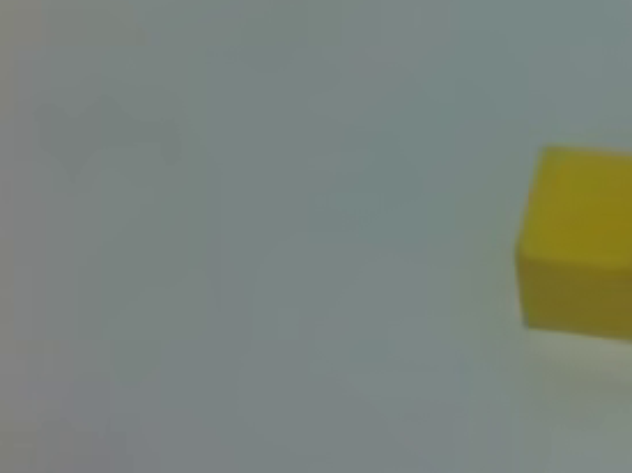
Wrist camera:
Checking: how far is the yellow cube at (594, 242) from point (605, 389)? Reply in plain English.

Best guess: 4.4cm.

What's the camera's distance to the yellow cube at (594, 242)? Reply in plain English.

38.1cm, roughly.

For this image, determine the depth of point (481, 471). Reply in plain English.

That's 38.7cm.

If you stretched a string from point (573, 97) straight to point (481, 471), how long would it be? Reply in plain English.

Estimated: 13.9cm.

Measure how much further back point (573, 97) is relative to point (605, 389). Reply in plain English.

That's about 6.5cm.

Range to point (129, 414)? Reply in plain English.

Maybe 41.8cm.

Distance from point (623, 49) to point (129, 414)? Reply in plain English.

Close to 20.2cm.

